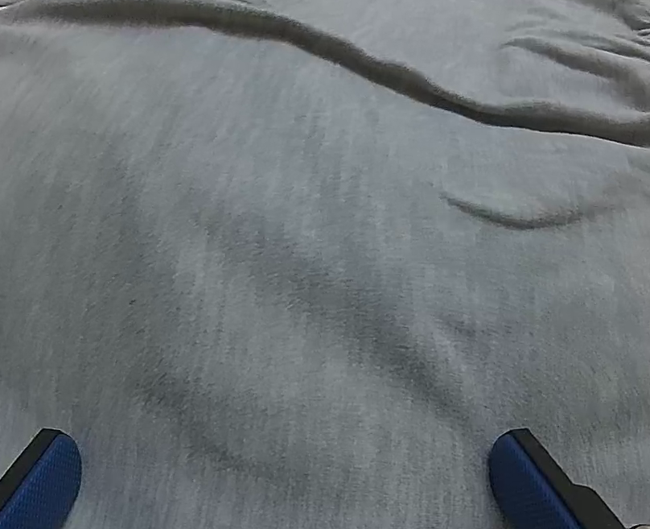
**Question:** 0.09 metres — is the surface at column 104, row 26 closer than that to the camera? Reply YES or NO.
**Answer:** NO

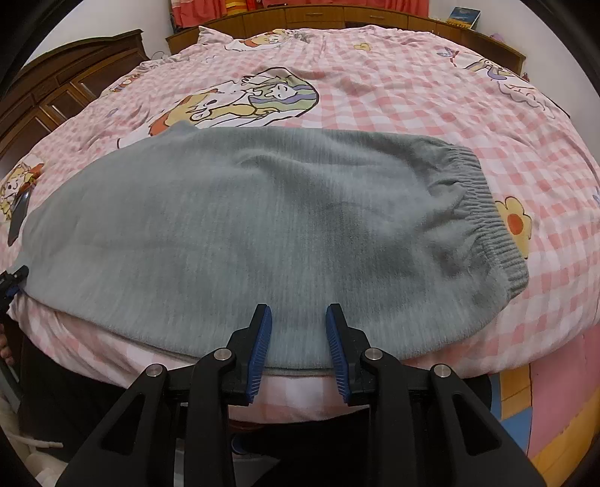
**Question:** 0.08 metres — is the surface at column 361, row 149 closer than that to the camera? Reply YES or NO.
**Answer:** NO

